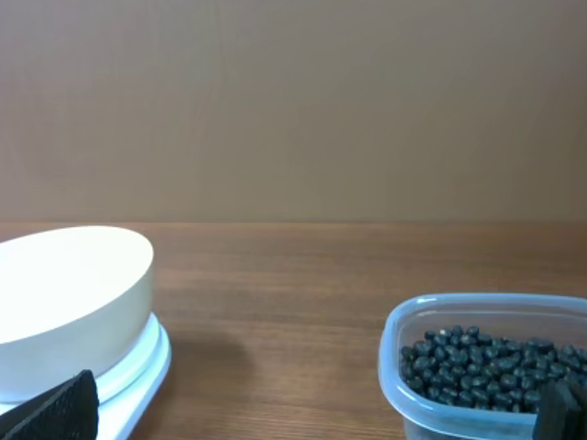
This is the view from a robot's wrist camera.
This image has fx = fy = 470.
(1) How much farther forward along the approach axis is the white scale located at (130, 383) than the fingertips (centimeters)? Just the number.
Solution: 18.8
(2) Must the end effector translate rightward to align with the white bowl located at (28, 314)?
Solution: No
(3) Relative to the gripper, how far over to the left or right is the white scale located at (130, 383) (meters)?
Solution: left 0.142
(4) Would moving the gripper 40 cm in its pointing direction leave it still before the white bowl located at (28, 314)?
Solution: No
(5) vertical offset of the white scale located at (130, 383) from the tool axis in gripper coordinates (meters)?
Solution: down 0.169
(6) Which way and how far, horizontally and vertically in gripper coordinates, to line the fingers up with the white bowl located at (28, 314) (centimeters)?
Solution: left 25.2, down 15.4
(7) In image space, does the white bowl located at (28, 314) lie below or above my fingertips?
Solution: Above
